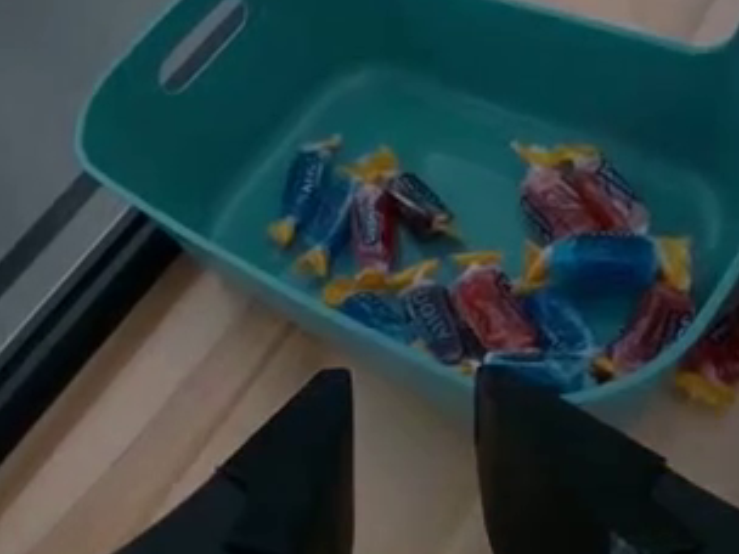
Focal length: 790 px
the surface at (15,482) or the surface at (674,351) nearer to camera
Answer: the surface at (674,351)
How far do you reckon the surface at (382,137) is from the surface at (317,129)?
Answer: approximately 0.029m
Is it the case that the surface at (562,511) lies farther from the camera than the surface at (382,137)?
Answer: no
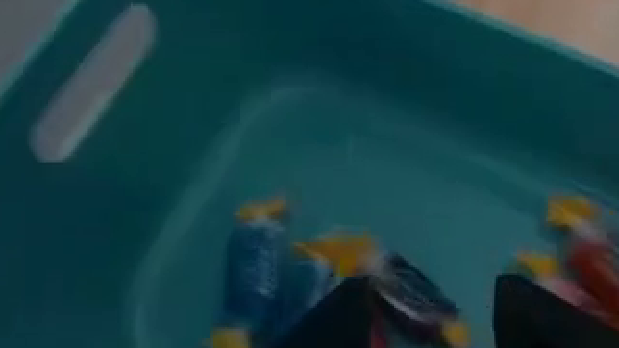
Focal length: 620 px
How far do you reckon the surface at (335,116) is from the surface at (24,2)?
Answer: approximately 1.283m
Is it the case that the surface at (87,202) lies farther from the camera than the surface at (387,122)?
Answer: no
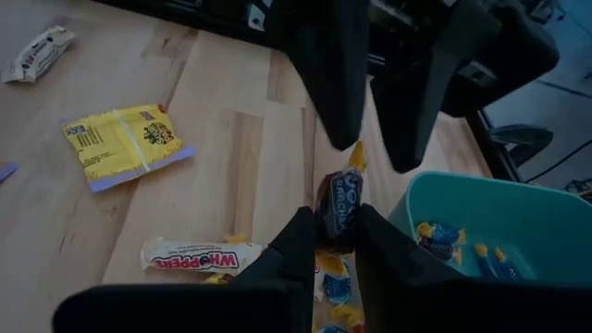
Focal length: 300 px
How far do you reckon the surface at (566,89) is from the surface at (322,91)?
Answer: approximately 3.801m
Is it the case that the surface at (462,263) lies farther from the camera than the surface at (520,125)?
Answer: no
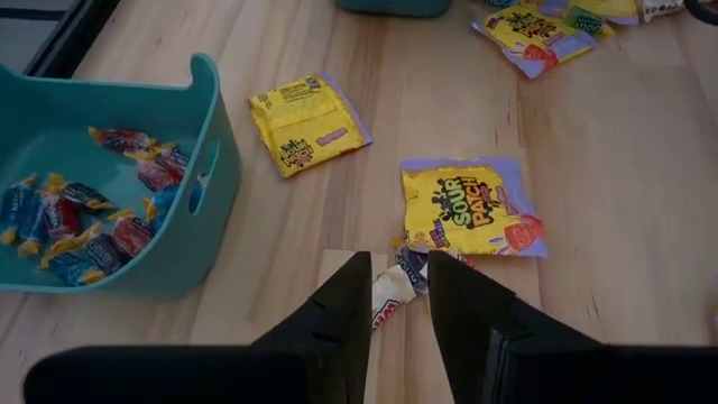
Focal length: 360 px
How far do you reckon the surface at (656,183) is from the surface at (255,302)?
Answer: approximately 0.278m
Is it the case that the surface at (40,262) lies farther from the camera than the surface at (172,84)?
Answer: no
